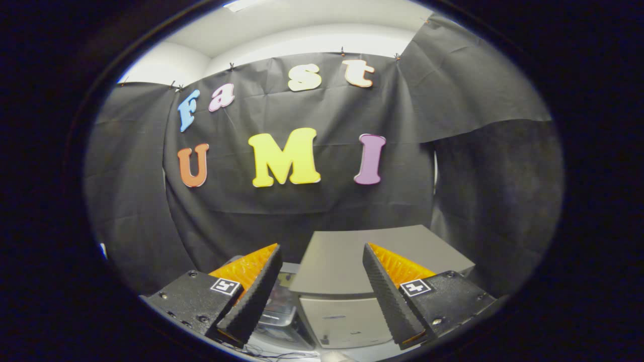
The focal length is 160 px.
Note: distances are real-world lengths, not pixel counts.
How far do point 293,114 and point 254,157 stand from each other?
0.325 meters

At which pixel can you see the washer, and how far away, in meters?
(347, 281), 0.247 meters

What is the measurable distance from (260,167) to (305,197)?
297 mm

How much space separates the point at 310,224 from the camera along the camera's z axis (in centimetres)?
86.7

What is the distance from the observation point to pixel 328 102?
0.750 meters

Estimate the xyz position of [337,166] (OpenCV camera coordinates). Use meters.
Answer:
(0.056, -0.097, 0.810)

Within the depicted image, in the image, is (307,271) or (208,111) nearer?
(307,271)

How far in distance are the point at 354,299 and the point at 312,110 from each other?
0.870 metres

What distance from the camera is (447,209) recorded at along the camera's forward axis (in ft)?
2.043

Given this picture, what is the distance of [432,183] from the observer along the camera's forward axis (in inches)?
29.01

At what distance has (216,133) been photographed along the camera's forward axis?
77.3 cm

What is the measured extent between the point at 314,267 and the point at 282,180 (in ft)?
1.903

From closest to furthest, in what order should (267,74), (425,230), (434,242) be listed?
(434,242) < (425,230) < (267,74)

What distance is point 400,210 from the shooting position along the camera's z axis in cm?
81.9

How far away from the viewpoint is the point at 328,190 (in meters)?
0.833

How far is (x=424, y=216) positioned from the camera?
76.3cm

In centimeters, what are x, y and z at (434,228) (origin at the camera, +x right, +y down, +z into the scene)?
(60.1, 28.8, 72.2)
